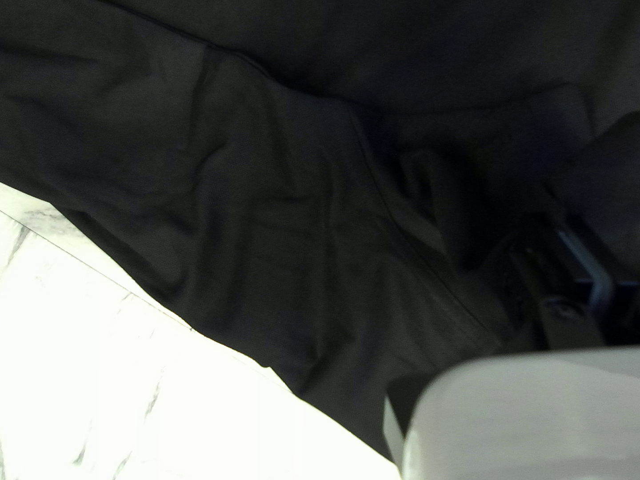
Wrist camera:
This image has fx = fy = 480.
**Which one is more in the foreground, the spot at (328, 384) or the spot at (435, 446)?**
the spot at (435, 446)

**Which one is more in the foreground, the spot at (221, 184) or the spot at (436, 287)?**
the spot at (436, 287)

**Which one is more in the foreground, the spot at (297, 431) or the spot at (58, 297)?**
the spot at (297, 431)

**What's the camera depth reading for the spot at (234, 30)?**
roughly 27.3 centimetres

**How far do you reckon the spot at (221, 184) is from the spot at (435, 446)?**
roughly 21.9 centimetres

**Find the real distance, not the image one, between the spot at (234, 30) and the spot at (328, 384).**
roughly 20.0 centimetres

